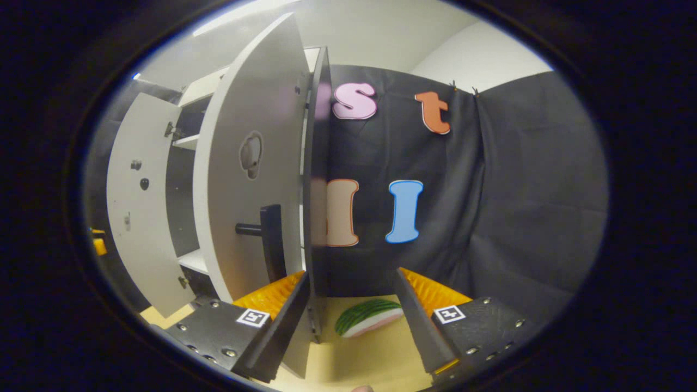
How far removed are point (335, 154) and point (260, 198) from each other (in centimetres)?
55.8

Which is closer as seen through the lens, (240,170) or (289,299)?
(289,299)

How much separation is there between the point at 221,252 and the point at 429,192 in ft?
2.617

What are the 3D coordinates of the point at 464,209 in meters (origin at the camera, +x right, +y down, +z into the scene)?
(0.586, 0.056, 0.752)

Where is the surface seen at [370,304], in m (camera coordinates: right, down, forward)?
(0.084, 0.467, 0.572)

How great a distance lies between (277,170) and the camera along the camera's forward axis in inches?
8.64

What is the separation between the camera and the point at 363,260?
76.2cm

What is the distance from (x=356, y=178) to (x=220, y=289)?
65.8 centimetres

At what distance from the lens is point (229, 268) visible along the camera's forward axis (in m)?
0.103

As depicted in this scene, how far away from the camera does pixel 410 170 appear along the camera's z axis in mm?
722

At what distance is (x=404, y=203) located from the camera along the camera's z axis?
0.740m

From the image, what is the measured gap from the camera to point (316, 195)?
0.410 m

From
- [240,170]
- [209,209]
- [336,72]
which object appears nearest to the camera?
[209,209]

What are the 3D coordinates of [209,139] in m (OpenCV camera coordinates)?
(-0.093, -0.046, 0.082)

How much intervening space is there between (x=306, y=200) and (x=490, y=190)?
87.1 centimetres

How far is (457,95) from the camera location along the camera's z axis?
2.280 feet

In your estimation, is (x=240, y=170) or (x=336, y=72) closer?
(x=240, y=170)

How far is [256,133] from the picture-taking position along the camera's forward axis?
0.149 metres

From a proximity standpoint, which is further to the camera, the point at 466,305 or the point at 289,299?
the point at 289,299

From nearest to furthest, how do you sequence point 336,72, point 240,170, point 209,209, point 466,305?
point 466,305, point 209,209, point 240,170, point 336,72

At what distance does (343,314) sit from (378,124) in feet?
2.969

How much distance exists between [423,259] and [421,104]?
2.887 feet

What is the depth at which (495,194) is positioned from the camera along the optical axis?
64.0cm
